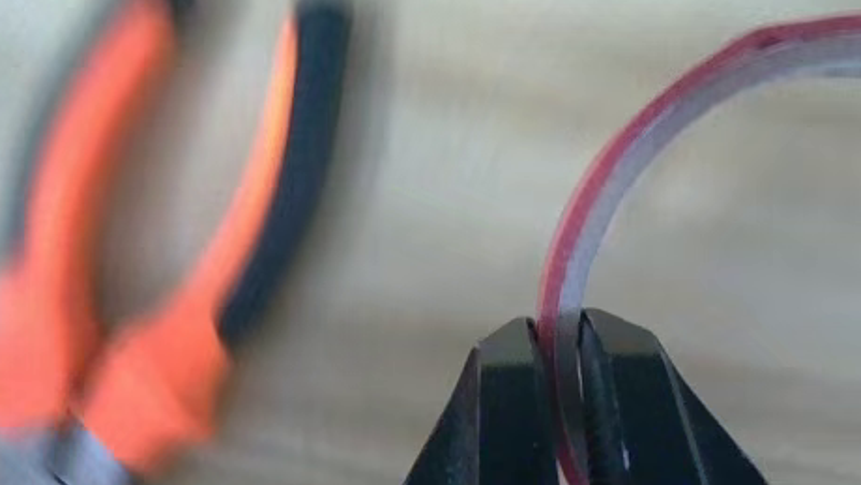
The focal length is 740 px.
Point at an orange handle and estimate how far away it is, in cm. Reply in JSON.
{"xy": [152, 394], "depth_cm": 12.8}
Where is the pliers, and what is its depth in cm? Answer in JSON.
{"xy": [88, 416], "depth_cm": 12.7}
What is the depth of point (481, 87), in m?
0.16
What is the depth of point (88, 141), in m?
0.14
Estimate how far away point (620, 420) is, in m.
0.07
